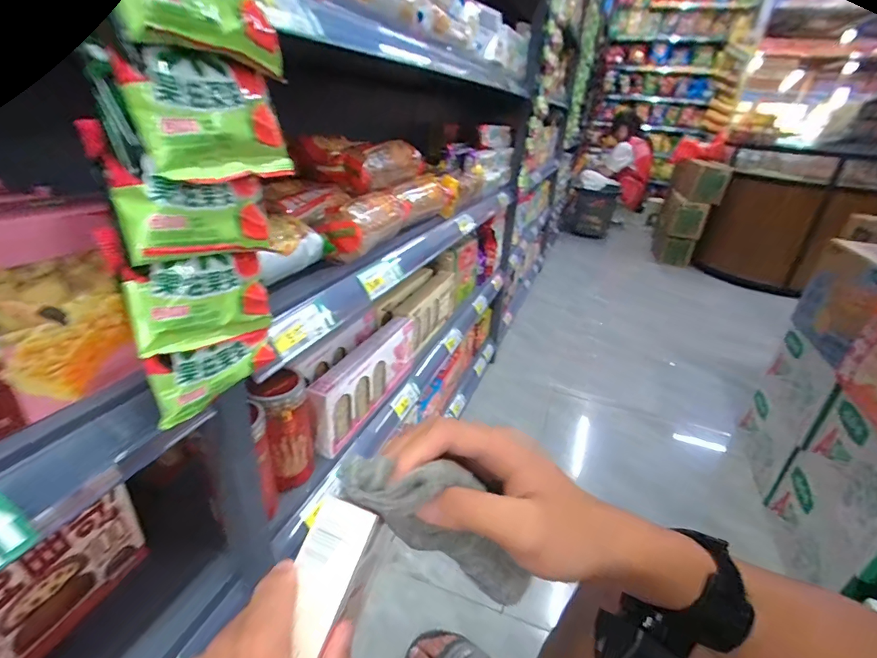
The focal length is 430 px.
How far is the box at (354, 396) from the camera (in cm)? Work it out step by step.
Edge pixels: (412, 322), (315, 433)
True size ≈ 24.3 cm
Size in pixels = √((412 − 315)² + (433 − 322)²) = 147 px
Depth = focal length × true size ÷ size in pixels = 430 × 24.3 ÷ 147 = 71.1 cm
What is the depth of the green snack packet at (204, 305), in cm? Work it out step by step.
Edge pixels: (130, 323), (266, 289)
True size ≈ 9.3 cm
Size in pixels = √((266 − 130)² + (323 − 289)²) = 140 px
Depth = focal length × true size ÷ size in pixels = 430 × 9.3 ÷ 140 = 28.6 cm
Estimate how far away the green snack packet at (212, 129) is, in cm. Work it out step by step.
Edge pixels: (108, 52), (293, 172)
True size ≈ 13.1 cm
Size in pixels = √((293 − 108)² + (172 − 52)²) = 221 px
Depth = focal length × true size ÷ size in pixels = 430 × 13.1 ÷ 221 = 25.5 cm
